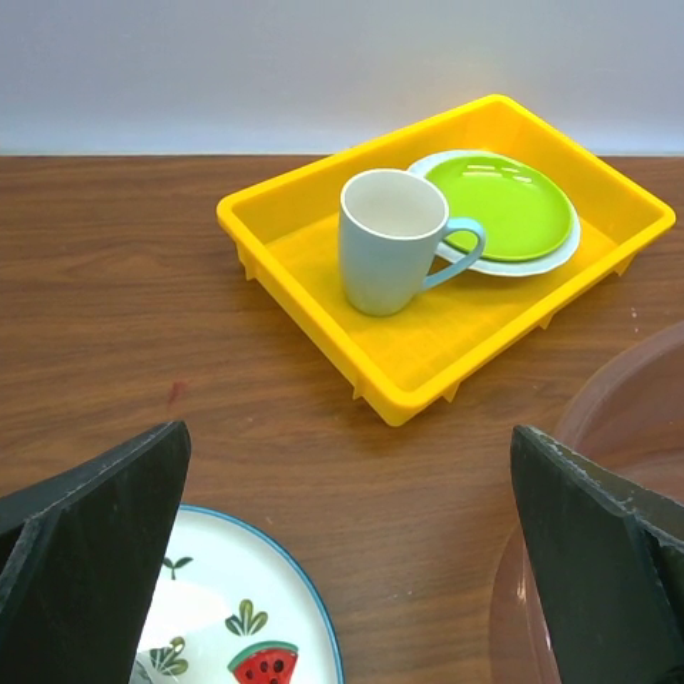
Operator: If the image gets a direction arrow showing which way the gripper must move to reach the watermelon motif, does it point left or right?
1: right 2: left
Robot: 2
Operator: If the photo were mistakenly rotated 180 degrees and then flipped left-to-right, which side of centre would the white blue-rimmed plate @ (237,613) be on, right or left?
1: left 2: right
Robot: 1
